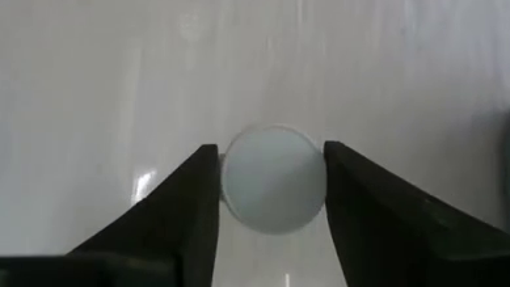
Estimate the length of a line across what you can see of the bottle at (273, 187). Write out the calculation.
Physical size ≈ 2.5 cm
Opposite edges: (273, 125), (273, 233)
Size in pixels = 233 - 125 = 108 px
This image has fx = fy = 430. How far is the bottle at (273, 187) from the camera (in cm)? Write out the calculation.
Depth = focal length · physical size / size in pixels = 430 · 2.5 / 108 = 10.0 cm
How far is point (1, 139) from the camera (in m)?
0.184
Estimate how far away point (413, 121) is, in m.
0.202
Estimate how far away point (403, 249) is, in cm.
6.6
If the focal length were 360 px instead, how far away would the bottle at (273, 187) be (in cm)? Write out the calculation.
Depth = focal length · physical size / size in pixels = 360 · 2.5 / 108 = 8.3 cm
